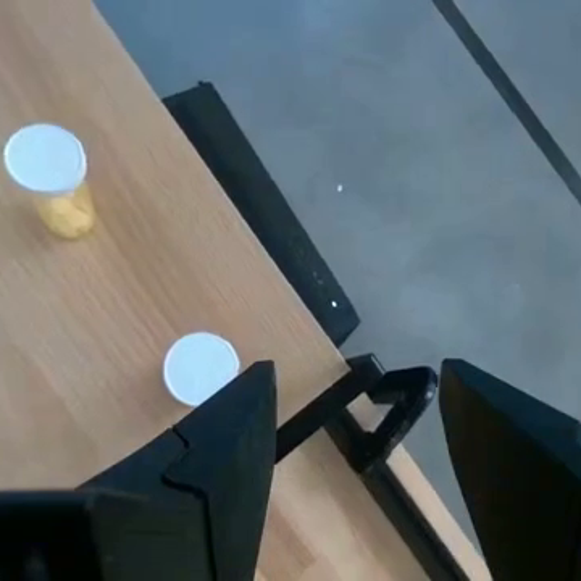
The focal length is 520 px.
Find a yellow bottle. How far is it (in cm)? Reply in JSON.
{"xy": [45, 162], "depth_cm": 18.5}
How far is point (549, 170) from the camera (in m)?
1.68
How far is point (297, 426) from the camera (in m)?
0.22
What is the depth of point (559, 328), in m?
1.55
